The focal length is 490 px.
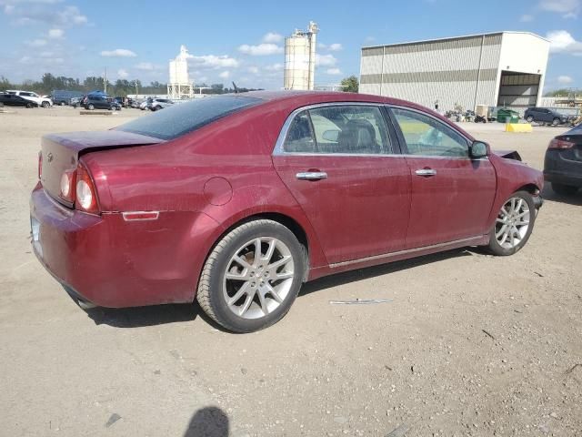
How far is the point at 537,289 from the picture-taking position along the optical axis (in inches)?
173

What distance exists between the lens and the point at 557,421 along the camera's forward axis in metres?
2.60

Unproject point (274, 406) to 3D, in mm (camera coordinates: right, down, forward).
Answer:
(-91, 1018, 2645)

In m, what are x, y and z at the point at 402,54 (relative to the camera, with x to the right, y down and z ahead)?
(16.45, -24.24, 72.06)

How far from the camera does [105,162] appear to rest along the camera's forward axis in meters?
2.78

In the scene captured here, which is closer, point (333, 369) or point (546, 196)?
point (333, 369)

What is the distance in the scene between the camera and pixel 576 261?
5.22 meters

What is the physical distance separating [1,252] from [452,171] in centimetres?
434

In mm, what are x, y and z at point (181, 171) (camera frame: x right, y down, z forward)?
(-661, -282, 2943)

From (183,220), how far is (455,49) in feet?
230

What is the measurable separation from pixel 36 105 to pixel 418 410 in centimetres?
5295

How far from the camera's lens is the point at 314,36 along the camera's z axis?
223 ft

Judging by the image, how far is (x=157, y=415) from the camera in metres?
2.53

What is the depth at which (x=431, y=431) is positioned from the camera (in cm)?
249

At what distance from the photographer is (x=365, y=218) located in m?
3.79

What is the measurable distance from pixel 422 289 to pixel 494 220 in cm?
124

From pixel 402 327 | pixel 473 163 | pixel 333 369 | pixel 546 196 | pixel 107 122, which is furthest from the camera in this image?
pixel 107 122

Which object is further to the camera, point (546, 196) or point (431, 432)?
point (546, 196)

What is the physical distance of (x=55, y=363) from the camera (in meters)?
2.94

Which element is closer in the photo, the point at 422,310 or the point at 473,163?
the point at 422,310

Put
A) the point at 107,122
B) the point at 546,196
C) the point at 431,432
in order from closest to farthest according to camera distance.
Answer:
1. the point at 431,432
2. the point at 546,196
3. the point at 107,122

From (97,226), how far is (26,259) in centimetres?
234

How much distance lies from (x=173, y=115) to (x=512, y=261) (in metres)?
3.72
